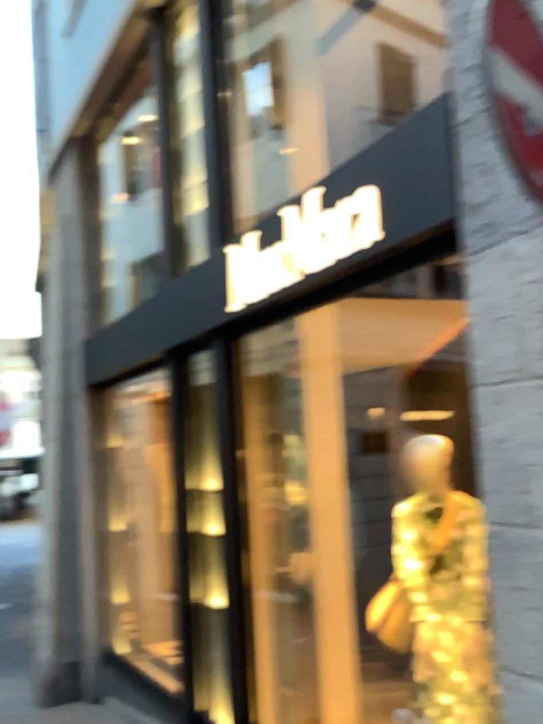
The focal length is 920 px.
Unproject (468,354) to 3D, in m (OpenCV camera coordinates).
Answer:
(0.64, -0.02, 2.92)

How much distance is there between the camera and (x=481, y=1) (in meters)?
2.79

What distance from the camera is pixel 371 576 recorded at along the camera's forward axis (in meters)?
4.74

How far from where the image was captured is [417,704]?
4243 millimetres

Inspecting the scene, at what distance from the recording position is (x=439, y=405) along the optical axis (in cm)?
439

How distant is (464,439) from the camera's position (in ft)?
13.9

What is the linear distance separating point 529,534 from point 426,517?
1.77m

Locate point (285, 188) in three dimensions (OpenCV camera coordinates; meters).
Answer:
(0.08, -0.90, 4.77)

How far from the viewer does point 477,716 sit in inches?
114

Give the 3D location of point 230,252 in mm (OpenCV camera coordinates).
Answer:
(-217, -583, 4888)

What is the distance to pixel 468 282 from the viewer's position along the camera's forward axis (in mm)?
2921

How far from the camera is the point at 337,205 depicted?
375 centimetres

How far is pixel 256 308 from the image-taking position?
4541 millimetres
